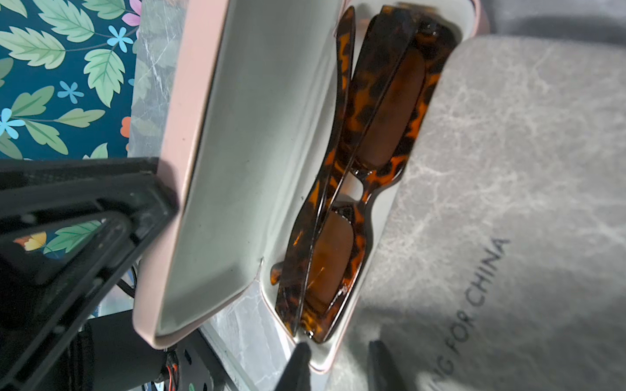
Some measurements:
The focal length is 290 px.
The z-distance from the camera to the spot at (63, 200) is 3.4 in.
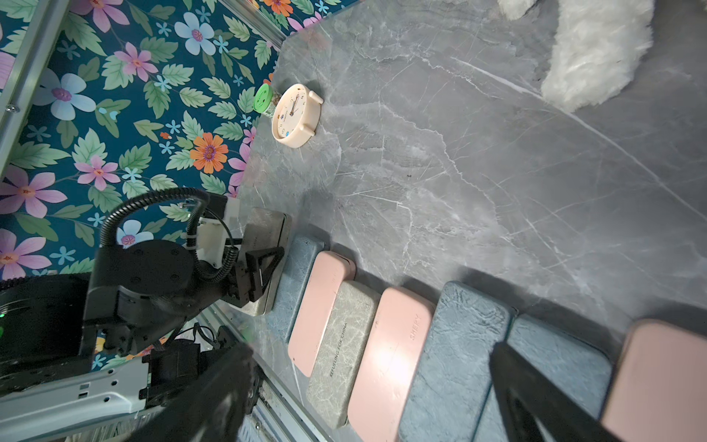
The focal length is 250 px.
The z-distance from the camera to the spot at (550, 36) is 10.9 in.
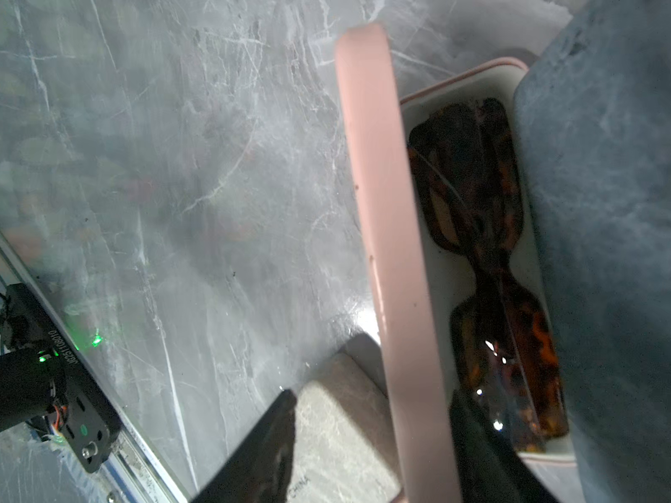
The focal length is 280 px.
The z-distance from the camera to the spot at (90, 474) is 12.2 in.
